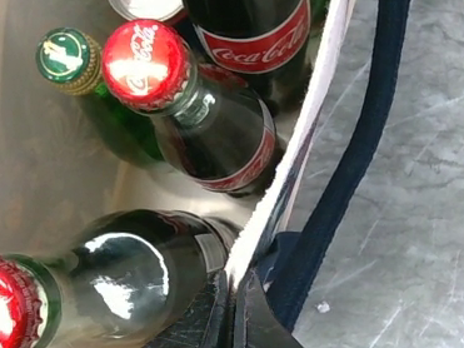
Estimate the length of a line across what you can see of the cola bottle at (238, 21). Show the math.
True span ≈ 5.7 cm
Opposite edges: (191, 21), (309, 21)
Apparent span = 309 - 191 = 118 px
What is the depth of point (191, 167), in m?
0.23
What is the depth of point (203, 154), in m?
0.22
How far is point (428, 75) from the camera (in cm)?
37.5
